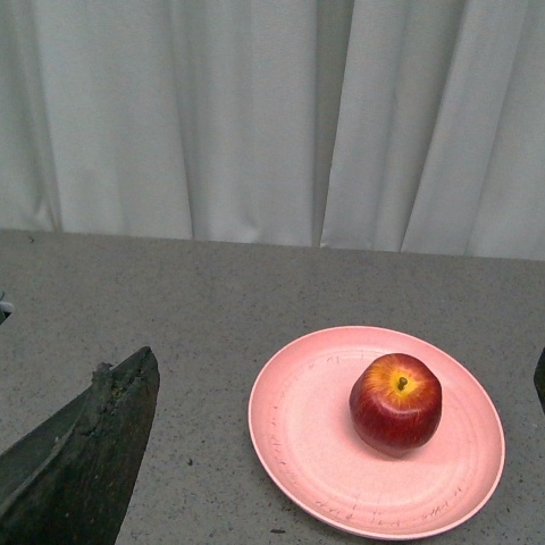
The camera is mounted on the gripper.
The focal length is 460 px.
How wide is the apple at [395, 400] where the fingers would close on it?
Approximately 0.074 m.

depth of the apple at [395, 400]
Approximately 0.365 m.

